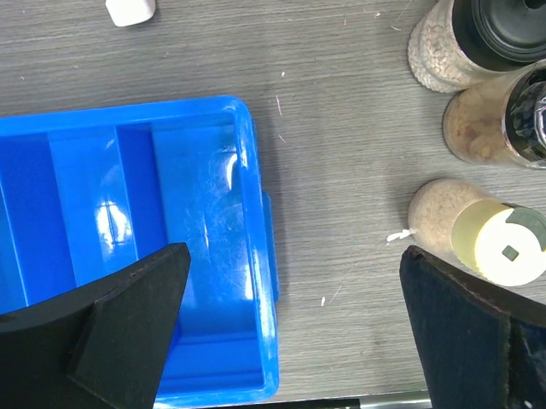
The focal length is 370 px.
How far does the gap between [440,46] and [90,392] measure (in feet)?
0.823

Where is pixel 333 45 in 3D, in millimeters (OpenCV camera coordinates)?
(48, -126, 291)

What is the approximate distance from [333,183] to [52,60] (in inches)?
9.70

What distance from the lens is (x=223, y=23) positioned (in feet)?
0.963

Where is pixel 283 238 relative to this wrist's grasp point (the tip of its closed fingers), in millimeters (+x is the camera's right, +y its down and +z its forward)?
(2, 9, 167)

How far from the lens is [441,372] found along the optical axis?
0.339 ft

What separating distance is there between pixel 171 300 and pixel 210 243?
18.2cm

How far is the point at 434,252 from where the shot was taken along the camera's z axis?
29.1 cm

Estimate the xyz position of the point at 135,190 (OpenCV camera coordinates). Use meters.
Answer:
(-0.097, -0.010, 0.269)

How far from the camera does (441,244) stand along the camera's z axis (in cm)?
25.7

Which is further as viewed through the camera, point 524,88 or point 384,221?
point 384,221

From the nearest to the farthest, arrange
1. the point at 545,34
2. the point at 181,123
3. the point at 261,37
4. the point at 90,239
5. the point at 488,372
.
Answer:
the point at 488,372, the point at 545,34, the point at 181,123, the point at 261,37, the point at 90,239

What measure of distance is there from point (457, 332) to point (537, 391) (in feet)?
0.104

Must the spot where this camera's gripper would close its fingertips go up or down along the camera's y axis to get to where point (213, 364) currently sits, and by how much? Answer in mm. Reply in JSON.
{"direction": "down", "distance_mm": 99}

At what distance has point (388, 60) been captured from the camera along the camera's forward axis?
29.0 cm

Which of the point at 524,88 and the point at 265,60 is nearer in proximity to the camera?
the point at 524,88

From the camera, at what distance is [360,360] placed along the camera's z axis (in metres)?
0.328

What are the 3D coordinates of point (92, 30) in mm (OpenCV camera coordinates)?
(-141, -137, 300)

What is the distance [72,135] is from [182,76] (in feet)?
0.307

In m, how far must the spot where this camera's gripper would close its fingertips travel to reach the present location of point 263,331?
0.108

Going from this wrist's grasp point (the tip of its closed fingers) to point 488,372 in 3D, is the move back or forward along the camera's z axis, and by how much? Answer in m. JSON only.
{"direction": "back", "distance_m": 0.072}

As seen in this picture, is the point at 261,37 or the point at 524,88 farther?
the point at 261,37

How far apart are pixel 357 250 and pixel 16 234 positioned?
25.5 cm

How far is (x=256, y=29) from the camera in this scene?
29.3 cm

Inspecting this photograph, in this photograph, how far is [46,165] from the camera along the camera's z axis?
0.306 m

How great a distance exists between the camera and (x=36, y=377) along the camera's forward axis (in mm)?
68

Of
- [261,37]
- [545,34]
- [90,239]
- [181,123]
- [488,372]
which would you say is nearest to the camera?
[488,372]
